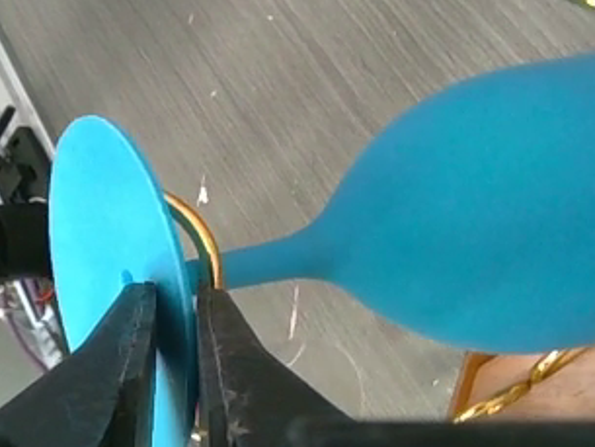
Using depth, how far is the point at (254,36) from the point at (24,0) (centimetres)? Round it. Spell it out. Twenty-six centimetres.
Camera distance of the point at (24,0) (centimetres)? Round it. Spell it out. Sixty-three centimetres.
Which has the lower depth value, the point at (16,268) or the point at (139,291)? The point at (139,291).
The point at (92,75) vs the point at (176,313), which is nearer the lens? The point at (176,313).
Using depth, how far is the point at (20,205) from the point at (176,313) (centimetres)? Round it. Spell it out. Forty-nine centimetres.
Depth check: which is nearer the camera, the point at (254,36) or the point at (20,205)? The point at (254,36).
